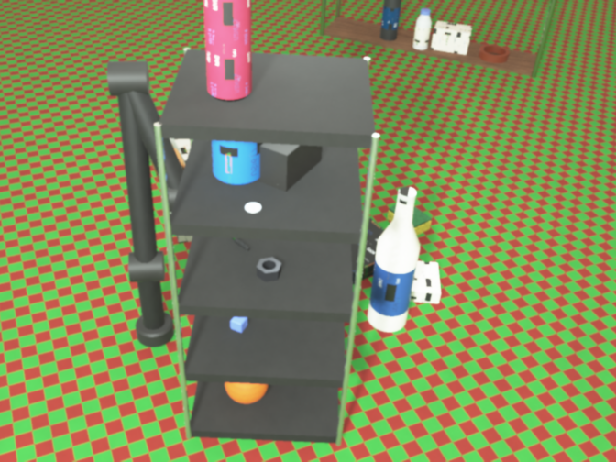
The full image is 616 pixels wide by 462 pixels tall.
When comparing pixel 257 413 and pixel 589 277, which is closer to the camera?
pixel 257 413

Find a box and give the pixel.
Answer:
[426,283]

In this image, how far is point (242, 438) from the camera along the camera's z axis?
1125 mm

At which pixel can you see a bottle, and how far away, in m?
(395, 268), 1.232 m

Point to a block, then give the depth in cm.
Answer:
(286,163), 89.5 cm

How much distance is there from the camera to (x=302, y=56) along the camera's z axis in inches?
36.62

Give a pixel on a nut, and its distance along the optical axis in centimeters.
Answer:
(269, 269), 98.2 centimeters

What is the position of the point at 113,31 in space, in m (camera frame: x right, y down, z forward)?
(-0.674, -0.690, 2.398)

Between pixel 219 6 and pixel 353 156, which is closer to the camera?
pixel 219 6

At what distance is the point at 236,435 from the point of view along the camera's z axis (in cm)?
112.1

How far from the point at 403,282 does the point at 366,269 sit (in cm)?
18.4

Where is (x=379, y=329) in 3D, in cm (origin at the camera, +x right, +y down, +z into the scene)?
(13.9, 19.0, 133.3)

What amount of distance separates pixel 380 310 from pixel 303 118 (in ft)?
1.956

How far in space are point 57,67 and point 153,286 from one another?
1.248 meters

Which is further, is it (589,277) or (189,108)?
(589,277)

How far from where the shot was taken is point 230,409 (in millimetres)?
1151

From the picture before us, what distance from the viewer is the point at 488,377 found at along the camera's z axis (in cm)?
125.3

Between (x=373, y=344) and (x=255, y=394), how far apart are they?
0.279 meters

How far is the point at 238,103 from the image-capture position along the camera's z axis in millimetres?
818

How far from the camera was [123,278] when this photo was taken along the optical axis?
1.416 meters

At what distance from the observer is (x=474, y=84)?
7.216ft
